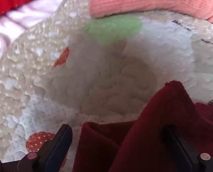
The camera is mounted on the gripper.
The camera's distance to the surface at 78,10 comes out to 0.231 m.
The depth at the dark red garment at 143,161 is 0.087 m.
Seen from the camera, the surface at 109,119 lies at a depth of 0.137 m.
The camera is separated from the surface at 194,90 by 0.157 m.
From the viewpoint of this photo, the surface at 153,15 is 0.227 m away.
